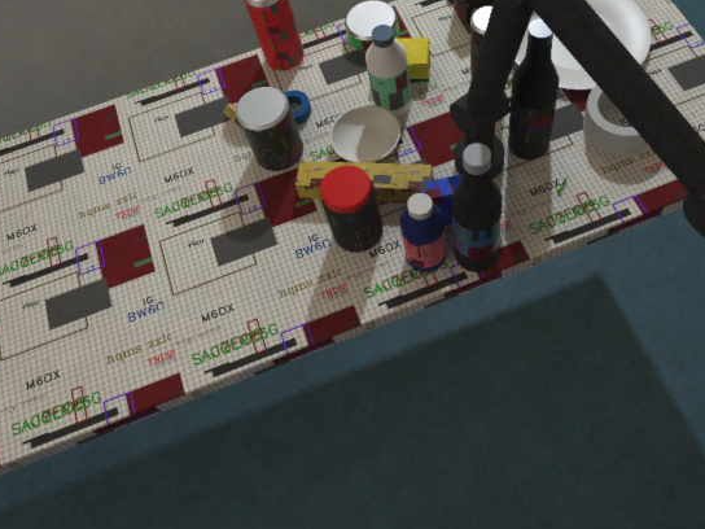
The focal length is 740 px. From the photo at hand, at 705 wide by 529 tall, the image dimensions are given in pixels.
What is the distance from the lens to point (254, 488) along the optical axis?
4.937 ft

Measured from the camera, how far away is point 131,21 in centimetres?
150.1

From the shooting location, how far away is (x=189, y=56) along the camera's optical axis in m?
1.625

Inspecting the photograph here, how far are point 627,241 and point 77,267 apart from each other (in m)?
1.148

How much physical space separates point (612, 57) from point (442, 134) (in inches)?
17.20

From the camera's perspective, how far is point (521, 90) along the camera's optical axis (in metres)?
0.919

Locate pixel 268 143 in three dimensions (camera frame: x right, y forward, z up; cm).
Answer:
(-11.6, 102.6, 16.9)

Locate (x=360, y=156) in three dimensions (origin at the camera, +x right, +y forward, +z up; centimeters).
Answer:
(1.3, 107.9, 15.9)

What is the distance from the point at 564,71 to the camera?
1.089m

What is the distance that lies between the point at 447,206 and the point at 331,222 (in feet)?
0.510

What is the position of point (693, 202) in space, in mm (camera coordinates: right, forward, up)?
(325, 682, 59)

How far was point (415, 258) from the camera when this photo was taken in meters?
0.955

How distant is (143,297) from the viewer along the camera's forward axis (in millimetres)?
1032

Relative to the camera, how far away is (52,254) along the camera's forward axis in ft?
3.560

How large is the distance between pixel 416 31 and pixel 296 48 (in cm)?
19.8

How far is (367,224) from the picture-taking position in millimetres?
952
